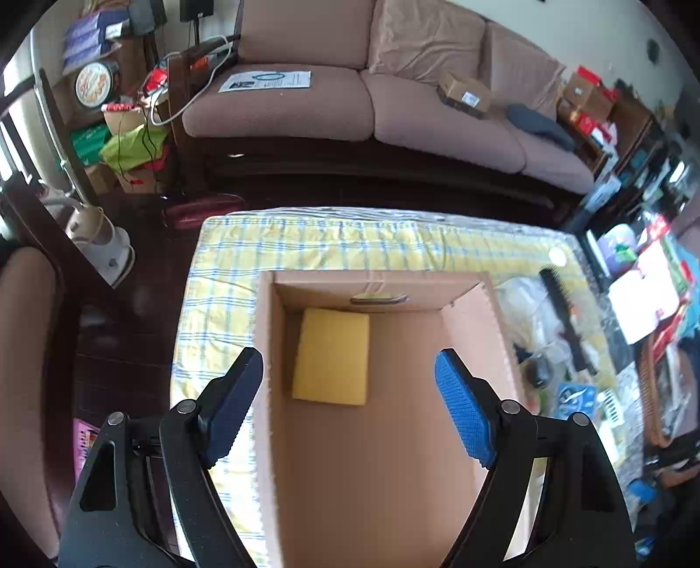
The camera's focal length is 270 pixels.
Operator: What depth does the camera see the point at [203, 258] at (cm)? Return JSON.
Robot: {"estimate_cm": 32.8}
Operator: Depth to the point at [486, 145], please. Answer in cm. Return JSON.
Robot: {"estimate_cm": 77.1}
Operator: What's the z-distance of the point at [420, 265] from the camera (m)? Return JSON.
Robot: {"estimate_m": 0.373}
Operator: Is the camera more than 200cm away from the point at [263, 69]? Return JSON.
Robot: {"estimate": false}
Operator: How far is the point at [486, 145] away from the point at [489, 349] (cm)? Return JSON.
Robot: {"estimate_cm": 83.4}
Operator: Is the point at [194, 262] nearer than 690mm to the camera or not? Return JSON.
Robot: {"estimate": true}
